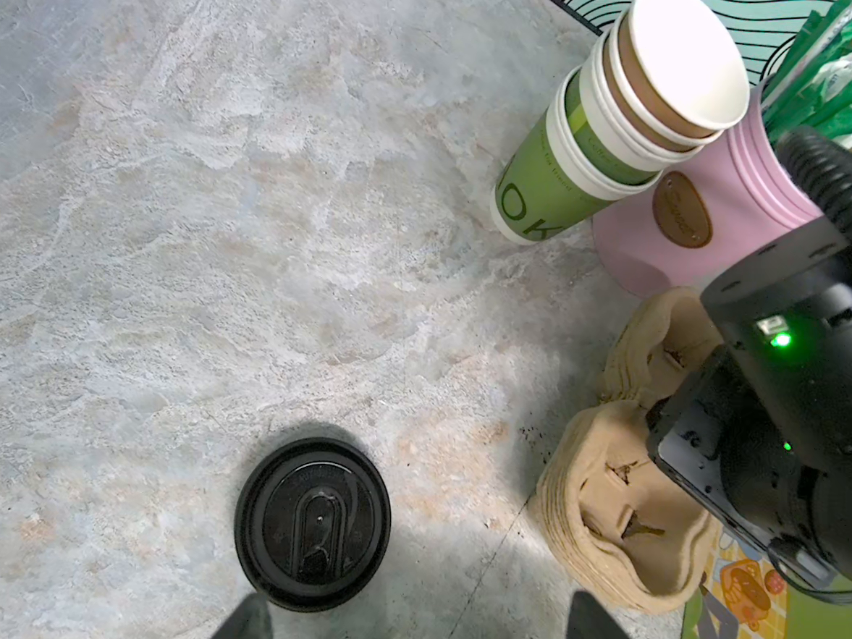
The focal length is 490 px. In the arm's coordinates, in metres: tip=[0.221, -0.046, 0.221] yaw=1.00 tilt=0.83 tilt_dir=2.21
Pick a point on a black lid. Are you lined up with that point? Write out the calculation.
Black lid: at (315, 504)
Spot straight below the gripper: (288, 538)
Gap right in the image ≈ 0.014 m
Gap up in the image ≈ 0.016 m
Image right, in the arm's axes = (cos(yaw), sin(yaw)) = (cos(1.00), sin(1.00)) = (0.540, 0.841)
Image up, in the arm's axes = (-sin(yaw), cos(yaw)) = (-0.841, 0.540)
Move = gap right × image right + gap up × image up = 0.014 × (0.540, 0.841) + 0.016 × (-0.841, 0.540) = (-0.006, 0.020) m
Goal = tip + move = (0.221, -0.046) + (-0.006, 0.020) = (0.215, -0.026) m
Distance to move = √((-0.006)² + 0.020²) = 0.021 m
Lined up (within 0.02 m)? 0.021 ≥ 0.02, so no
